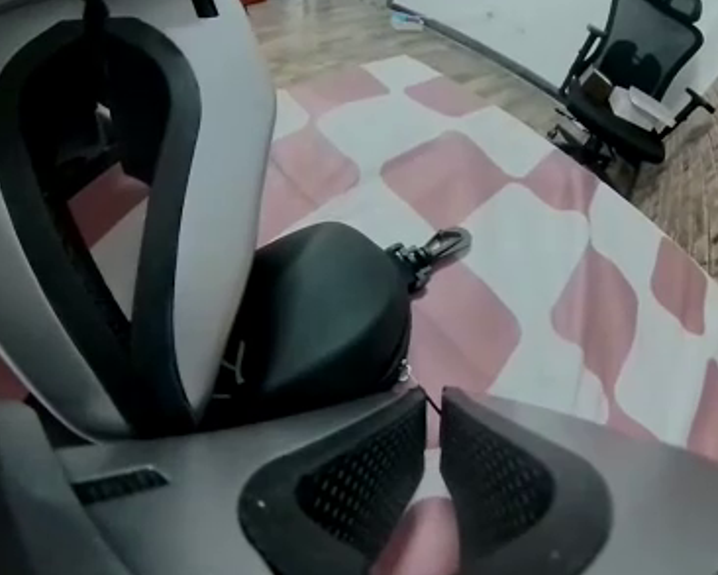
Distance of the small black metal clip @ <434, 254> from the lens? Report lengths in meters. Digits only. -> 0.150
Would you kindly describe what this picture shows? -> A wrist or gripper camera looks past grey and black gripper parts at a dark zipped case with a clip on a pink and white checked surface, with a black office chair in the background.
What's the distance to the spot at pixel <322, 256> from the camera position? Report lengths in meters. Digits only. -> 0.101
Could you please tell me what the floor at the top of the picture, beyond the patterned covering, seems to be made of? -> Wood or wood-look planks
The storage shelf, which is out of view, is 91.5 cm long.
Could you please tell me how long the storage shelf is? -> The storage shelf is 91.5 cm long.
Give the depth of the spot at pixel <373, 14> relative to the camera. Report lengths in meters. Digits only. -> 1.924
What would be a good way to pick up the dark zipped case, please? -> Grip its sides gently, without crushing it
